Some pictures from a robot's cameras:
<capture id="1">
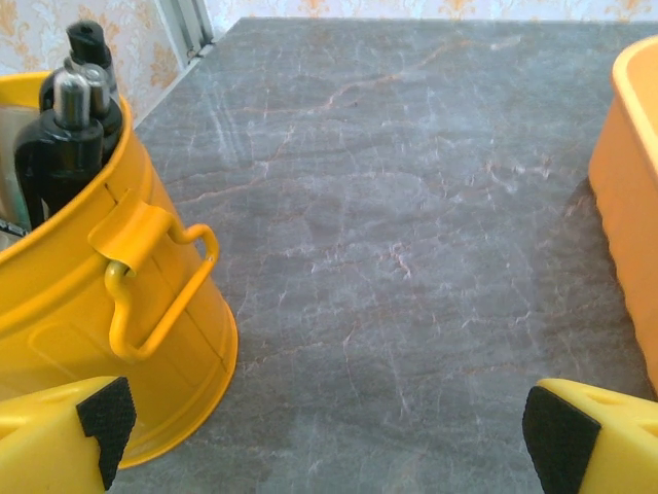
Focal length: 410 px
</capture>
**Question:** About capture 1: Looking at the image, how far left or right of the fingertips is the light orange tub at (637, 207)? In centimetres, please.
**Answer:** 12.2 cm to the right.

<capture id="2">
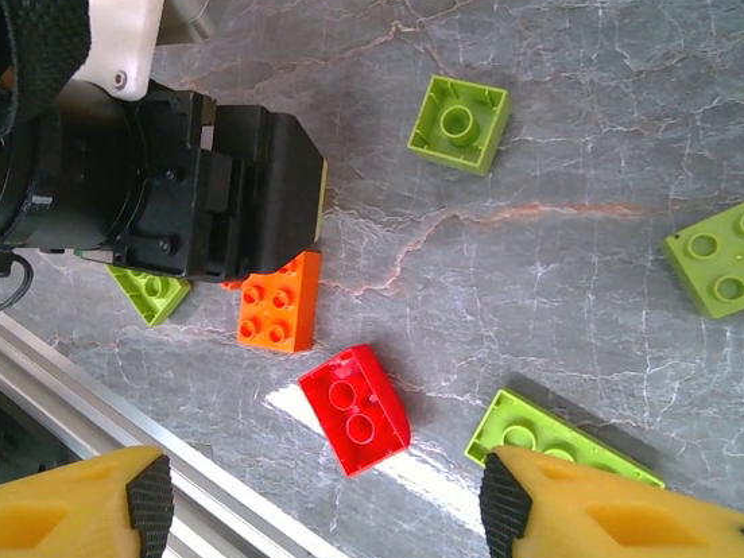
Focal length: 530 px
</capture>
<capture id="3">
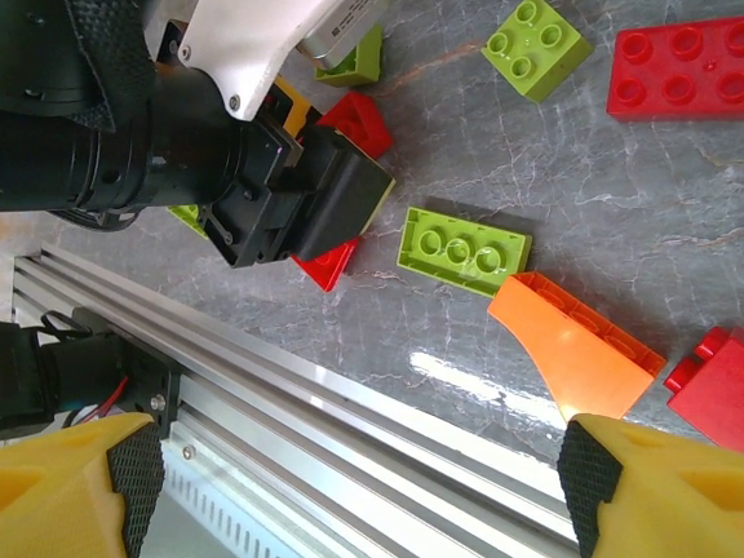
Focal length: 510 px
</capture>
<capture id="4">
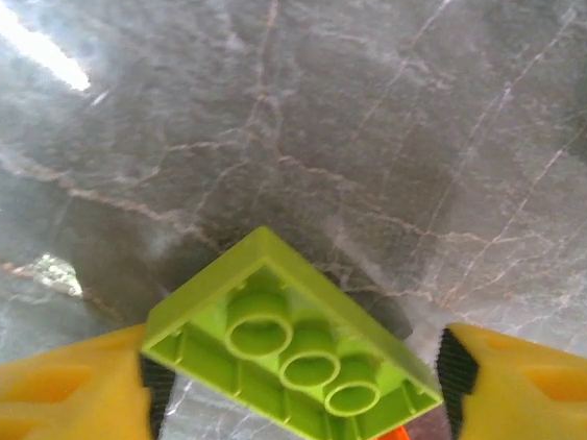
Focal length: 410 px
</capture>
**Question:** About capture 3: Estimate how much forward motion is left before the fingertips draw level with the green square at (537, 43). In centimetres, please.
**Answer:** 15.8 cm.

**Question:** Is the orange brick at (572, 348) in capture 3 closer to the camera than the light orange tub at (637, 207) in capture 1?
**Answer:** No.

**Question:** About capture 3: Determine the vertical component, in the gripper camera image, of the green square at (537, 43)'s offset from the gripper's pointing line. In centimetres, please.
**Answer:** 5.7 cm up.

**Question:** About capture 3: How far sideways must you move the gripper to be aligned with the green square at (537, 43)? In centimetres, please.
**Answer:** 7.5 cm to the right.

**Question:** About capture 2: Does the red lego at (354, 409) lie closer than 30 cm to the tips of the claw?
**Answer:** Yes.

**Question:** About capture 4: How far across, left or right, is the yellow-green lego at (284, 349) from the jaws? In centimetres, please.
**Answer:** 0.4 cm to the left.

